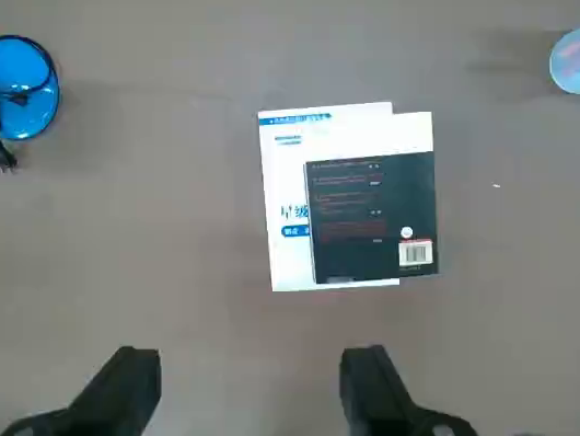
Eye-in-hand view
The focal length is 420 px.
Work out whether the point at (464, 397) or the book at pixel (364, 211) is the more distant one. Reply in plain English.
The point at (464, 397).
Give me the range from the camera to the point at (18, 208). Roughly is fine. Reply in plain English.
Maybe 24 inches.
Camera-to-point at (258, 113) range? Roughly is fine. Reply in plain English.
I'd estimate 21 inches.
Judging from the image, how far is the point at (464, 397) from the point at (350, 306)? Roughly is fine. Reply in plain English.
Straight line: 9 inches.
